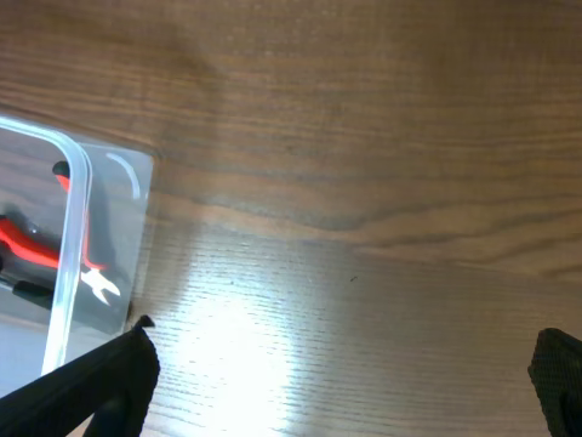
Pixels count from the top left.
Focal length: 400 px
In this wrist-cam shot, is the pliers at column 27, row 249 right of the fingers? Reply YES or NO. NO
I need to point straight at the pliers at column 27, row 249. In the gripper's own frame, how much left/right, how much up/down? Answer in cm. Move 23.9 cm to the left and 7.4 cm down.
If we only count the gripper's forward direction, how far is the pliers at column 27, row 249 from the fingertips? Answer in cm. I'd say 18.5 cm.
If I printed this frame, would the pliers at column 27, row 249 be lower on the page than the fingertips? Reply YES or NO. NO.
